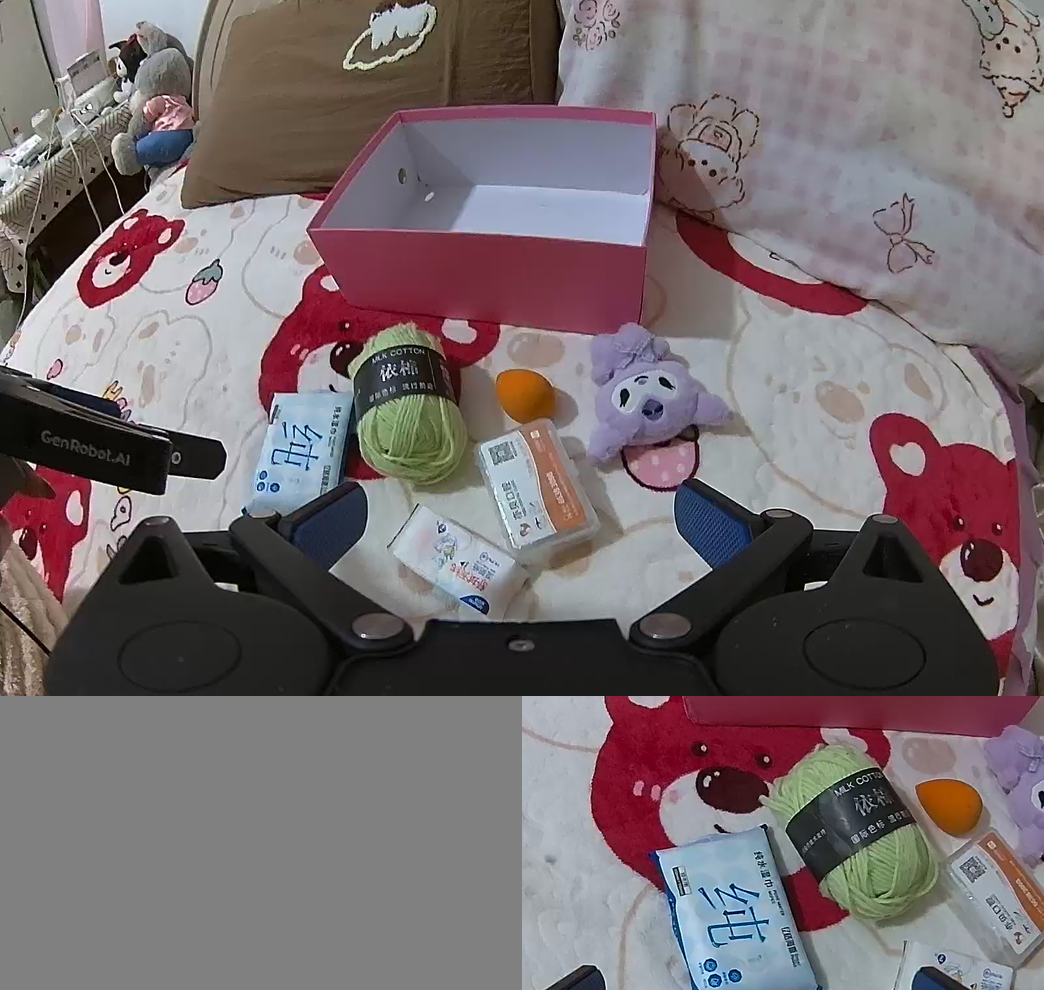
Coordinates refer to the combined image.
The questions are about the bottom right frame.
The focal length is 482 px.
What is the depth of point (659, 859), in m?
0.31
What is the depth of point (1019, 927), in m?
0.29
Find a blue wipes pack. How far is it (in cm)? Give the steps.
Position in the image: (739, 929)
Opposite edges: (676, 940), (791, 911)
Apparent size = sqrt((791 - 676)**2 + (940 - 911)**2) = 119 px
Real size ~ 7.5 cm
Distance from the camera = focal length * real size / apparent size = 482 * 7.5 / 119 = 30.4 cm
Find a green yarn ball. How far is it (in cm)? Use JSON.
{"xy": [855, 832], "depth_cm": 27.7}
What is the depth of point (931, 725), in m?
0.37
